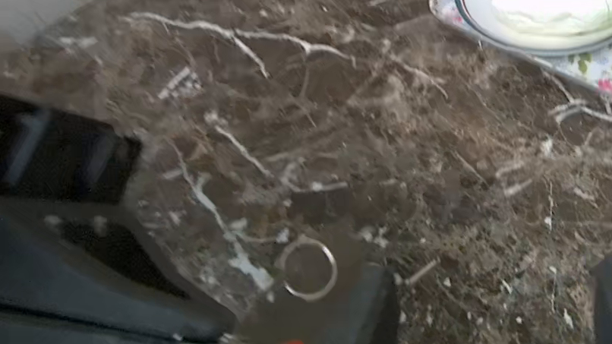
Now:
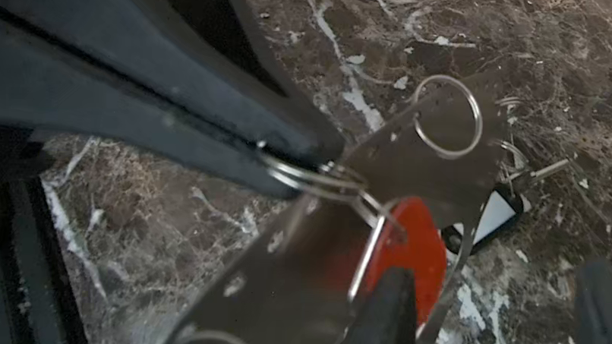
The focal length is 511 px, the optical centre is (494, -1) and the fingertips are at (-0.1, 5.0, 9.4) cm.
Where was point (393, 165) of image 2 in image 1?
[272, 320]
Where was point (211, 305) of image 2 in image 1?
out of view
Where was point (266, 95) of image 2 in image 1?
[175, 301]
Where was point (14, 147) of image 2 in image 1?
out of view
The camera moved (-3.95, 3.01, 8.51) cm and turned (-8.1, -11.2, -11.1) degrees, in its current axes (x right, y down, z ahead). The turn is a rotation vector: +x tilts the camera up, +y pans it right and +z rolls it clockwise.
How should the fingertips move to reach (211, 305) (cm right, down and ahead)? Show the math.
Same point in image 1: out of view, so can't triangulate
Depth by eye ≈ 9.0 cm
Right of the camera ≈ -5.0 cm
Down from the camera ≈ 5.1 cm
Offset = (right, down, depth) - fingertips = (-5.0, 5.1, 9.0) - (-0.1, 5.0, 9.4) = (-4.9, 0.1, -0.4) cm
Is that point where the fingertips would close? maybe
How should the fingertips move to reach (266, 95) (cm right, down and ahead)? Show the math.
Same point in image 1: (175, 301)
Lens distortion: small, but non-square pixels can throw off triangulation
Depth by eye ≈ 10.6 cm
Right of the camera = (x - centre x) · depth / focal length = (266 - 494) · 10.6 / 511 = -4.7 cm
Down from the camera = (y - centre y) · depth / focal length = (95 - (-1)) · 10.6 / 511 = 2.0 cm
Offset = (right, down, depth) - fingertips = (-4.7, 2.0, 10.6) - (-0.1, 5.0, 9.4) = (-4.6, -3.0, 1.2) cm
Is that point where the fingertips would close? no
